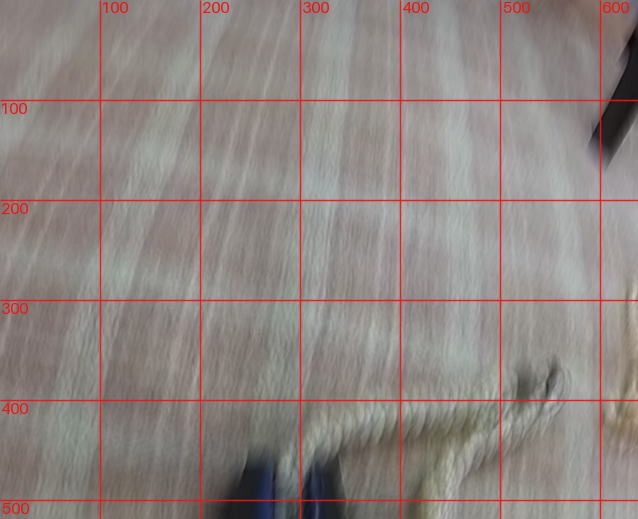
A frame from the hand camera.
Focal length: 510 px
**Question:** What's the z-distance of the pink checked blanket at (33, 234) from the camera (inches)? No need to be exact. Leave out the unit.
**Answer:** 5

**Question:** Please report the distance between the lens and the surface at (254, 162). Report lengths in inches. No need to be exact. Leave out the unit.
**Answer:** 6

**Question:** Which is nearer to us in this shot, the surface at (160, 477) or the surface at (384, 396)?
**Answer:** surface at (160, 477)

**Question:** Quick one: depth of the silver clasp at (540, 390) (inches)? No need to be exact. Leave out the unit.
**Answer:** 6

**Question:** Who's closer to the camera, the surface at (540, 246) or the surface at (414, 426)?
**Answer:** surface at (414, 426)

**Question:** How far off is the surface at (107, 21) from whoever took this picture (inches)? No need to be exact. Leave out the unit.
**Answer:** 7

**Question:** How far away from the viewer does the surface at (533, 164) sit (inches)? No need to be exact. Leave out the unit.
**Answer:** 7

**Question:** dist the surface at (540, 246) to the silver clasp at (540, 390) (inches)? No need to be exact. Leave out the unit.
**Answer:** 2

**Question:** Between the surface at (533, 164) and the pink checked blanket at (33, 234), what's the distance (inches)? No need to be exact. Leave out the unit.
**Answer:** 7

